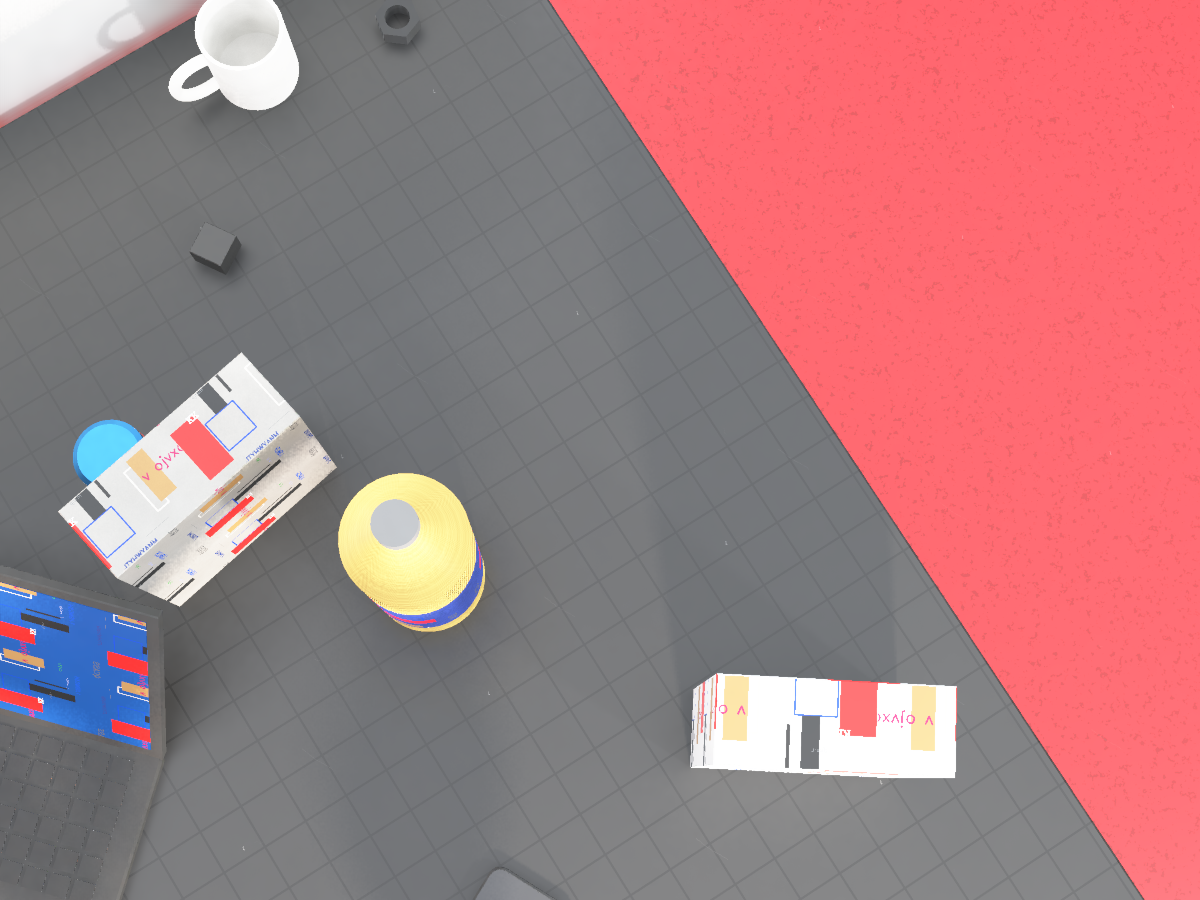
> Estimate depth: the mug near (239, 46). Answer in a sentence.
The camera sees the mug near (239, 46) at a depth of 1.55 m.
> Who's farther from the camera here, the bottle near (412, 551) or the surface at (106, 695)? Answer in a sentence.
Out of the bottle near (412, 551) and the surface at (106, 695), the one further from the camera is the surface at (106, 695).
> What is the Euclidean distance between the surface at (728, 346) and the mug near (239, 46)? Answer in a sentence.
In the real scene, the surface at (728, 346) and the mug near (239, 46) are separated by 0.47 m, point to point.
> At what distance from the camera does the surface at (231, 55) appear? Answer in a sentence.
The range from the camera to the surface at (231, 55) is 1.55 m.
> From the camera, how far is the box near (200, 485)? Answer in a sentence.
The distance from the camera to the box near (200, 485) is 1.28 m.
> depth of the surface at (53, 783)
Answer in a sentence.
The camera is separated from the surface at (53, 783) by 1.44 m.
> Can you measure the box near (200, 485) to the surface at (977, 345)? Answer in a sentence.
The Euclidean distance from the box near (200, 485) to the surface at (977, 345) measures 1.41 m.
